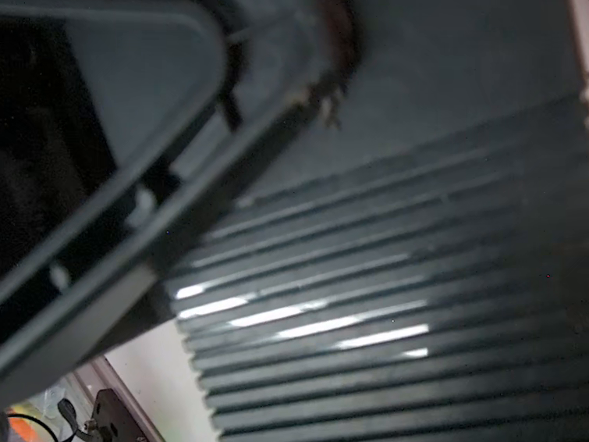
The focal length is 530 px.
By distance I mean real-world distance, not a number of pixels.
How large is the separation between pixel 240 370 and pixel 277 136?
0.03 m

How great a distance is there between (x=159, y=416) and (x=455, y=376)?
0.45 meters

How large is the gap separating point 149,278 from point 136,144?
0.02 m

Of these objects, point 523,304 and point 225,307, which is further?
point 225,307

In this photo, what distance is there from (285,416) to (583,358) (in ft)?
0.14

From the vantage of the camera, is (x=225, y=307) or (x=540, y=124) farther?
(x=225, y=307)

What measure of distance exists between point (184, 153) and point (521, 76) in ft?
0.14

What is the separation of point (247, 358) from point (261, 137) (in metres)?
0.03

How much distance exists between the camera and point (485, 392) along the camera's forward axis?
0.199 ft

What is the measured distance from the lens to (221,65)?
6.4 cm

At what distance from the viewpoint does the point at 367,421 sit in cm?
7.0

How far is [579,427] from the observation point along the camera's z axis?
2.17 inches

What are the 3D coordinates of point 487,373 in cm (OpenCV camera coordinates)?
(2.4, 1.8, 6.0)

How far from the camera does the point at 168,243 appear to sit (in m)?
0.08

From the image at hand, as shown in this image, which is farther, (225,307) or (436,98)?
(225,307)

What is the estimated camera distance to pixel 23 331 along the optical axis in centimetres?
7.9

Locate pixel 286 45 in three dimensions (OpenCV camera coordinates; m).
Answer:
(0.000, -0.018, 0.062)

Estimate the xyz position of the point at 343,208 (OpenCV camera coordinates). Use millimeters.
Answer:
(7, -1, 67)

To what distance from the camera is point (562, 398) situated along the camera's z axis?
0.183ft

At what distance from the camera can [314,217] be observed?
0.227ft

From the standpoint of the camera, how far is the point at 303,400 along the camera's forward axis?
75 millimetres
